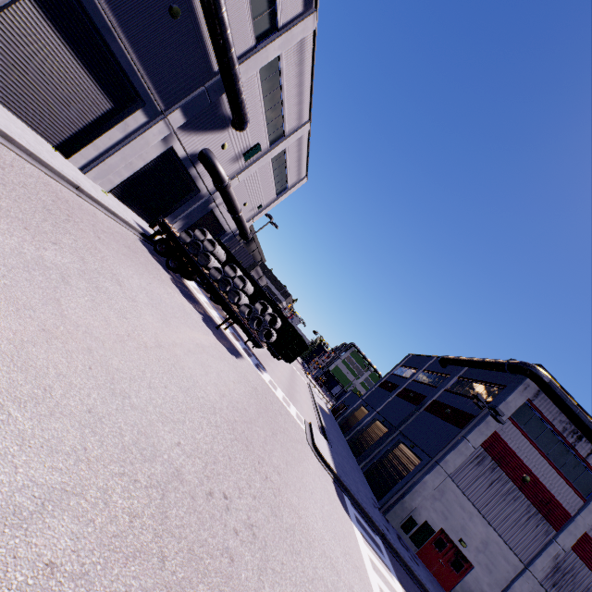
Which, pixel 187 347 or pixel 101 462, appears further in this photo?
pixel 187 347

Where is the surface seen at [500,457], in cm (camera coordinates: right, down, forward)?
(1383, 1090, 1998)

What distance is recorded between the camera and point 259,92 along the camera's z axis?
59.3 ft

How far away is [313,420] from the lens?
24.6 m

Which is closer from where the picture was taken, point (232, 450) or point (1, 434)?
point (1, 434)

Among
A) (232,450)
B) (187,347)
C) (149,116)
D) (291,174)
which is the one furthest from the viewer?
(291,174)

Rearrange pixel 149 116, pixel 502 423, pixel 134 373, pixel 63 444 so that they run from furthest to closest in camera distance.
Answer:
pixel 502 423
pixel 149 116
pixel 134 373
pixel 63 444

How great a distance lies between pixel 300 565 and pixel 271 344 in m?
15.4

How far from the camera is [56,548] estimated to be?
9.22 ft

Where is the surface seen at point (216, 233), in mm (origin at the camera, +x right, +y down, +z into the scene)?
(-7832, -6183, 29312)

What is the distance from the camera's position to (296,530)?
744 centimetres

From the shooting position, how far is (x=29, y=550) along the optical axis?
2.62 meters

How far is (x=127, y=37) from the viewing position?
37.2 feet

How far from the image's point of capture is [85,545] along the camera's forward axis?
9.98 feet

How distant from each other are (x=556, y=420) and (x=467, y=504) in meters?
8.44

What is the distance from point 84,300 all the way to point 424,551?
24498 millimetres

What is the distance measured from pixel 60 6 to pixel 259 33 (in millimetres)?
8850

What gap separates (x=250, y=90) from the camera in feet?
57.2

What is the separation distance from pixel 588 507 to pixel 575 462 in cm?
264

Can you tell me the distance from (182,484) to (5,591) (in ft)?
9.32

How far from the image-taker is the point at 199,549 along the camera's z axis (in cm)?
429

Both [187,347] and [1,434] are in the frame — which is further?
[187,347]

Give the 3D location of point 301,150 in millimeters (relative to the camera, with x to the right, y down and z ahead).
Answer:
(462, -13228, 26875)
